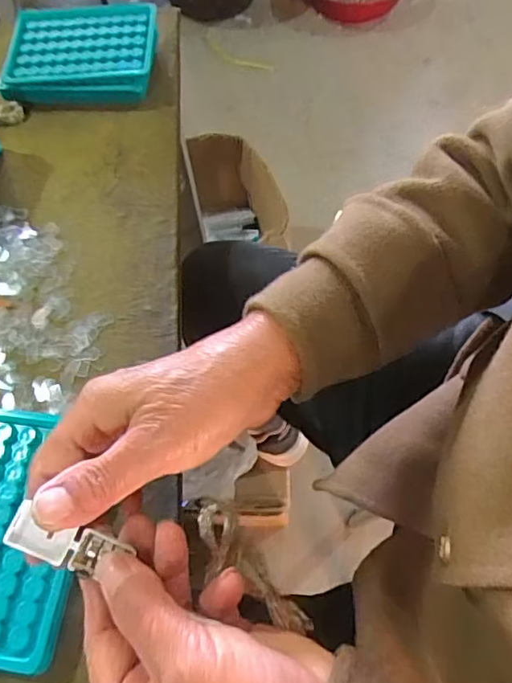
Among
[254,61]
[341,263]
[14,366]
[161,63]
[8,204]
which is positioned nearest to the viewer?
[341,263]

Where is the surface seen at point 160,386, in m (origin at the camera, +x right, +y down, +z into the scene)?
(-0.042, 0.019, 0.244)

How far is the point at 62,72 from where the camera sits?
45.9cm

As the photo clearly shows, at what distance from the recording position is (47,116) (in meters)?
0.474

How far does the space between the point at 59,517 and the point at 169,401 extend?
6.2 cm

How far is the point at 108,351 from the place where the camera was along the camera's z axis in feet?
1.228

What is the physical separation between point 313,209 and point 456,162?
3.263 feet

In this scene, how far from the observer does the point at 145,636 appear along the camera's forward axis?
21.8cm

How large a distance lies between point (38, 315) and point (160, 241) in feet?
0.335

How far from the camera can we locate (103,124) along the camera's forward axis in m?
0.461

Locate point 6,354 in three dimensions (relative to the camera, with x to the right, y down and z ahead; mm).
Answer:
(-170, 9, 375)

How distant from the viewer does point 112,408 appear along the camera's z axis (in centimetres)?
24.7

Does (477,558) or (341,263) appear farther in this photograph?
(341,263)

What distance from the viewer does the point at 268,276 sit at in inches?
18.25

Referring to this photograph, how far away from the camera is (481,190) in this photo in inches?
11.49

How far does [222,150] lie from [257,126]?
475 millimetres

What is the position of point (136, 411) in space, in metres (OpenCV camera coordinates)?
(-0.052, 0.030, 0.242)

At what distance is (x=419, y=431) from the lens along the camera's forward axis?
1.218 feet

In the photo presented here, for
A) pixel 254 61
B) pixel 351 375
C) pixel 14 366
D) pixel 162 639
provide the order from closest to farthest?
pixel 162 639 < pixel 351 375 < pixel 14 366 < pixel 254 61

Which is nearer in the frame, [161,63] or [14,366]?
[14,366]

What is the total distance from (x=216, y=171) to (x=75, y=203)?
696mm

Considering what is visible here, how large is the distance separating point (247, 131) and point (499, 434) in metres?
1.357

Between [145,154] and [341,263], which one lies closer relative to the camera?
[341,263]
